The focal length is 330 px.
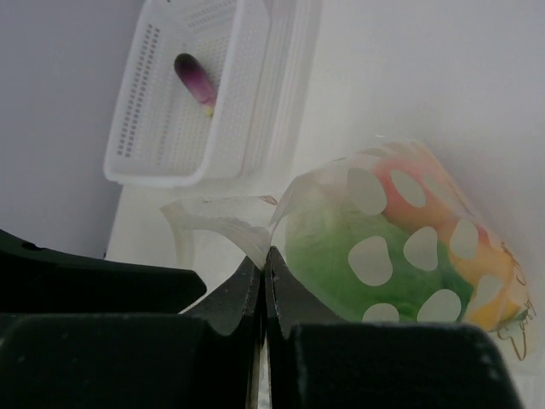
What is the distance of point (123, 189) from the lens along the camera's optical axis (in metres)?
0.72

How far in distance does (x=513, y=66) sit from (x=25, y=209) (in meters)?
0.80

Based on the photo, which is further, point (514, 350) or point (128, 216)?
point (128, 216)

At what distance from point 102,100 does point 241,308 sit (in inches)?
30.86

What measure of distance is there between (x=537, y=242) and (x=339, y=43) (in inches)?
13.37

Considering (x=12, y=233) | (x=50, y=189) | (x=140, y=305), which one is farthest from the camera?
(x=50, y=189)

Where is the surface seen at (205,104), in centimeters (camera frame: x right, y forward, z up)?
(-11.2, 55.9, 17.3)

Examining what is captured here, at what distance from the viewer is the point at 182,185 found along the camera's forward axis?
1.449ft

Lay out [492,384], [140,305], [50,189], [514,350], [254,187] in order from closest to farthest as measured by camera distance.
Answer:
[492,384]
[140,305]
[514,350]
[254,187]
[50,189]

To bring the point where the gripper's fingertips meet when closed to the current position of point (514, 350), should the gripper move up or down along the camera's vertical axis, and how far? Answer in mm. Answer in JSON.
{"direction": "down", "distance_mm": 101}

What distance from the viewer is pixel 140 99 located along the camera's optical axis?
618 millimetres

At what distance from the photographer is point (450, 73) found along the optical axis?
1.194ft

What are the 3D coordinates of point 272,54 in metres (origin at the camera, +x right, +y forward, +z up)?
(-0.001, 0.534, 0.246)

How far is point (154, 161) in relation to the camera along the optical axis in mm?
638

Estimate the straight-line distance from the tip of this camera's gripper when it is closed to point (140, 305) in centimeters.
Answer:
6.6

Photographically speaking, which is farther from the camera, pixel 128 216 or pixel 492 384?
pixel 128 216

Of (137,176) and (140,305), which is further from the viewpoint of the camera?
(137,176)

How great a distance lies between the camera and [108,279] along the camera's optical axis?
153mm

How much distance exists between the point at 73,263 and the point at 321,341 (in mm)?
151

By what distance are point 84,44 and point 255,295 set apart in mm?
792

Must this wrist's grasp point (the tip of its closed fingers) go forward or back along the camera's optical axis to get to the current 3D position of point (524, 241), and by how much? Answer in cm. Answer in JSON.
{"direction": "forward", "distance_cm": 14.7}

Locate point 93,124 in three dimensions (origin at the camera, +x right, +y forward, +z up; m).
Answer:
(-0.389, 0.719, 0.179)

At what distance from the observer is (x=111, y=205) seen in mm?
776

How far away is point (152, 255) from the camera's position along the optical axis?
61.4cm

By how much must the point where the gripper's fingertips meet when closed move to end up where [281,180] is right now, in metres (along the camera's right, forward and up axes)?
(0.016, 0.323, 0.058)

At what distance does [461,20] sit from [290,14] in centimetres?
26.3

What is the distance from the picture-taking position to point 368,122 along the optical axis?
41.1 centimetres
